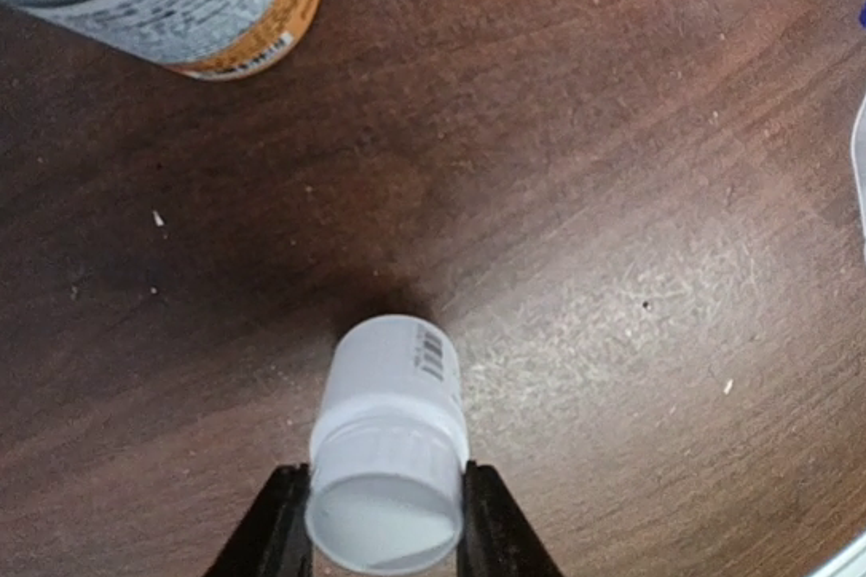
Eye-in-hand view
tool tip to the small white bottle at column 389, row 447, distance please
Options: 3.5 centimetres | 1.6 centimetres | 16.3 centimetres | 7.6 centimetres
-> 1.6 centimetres
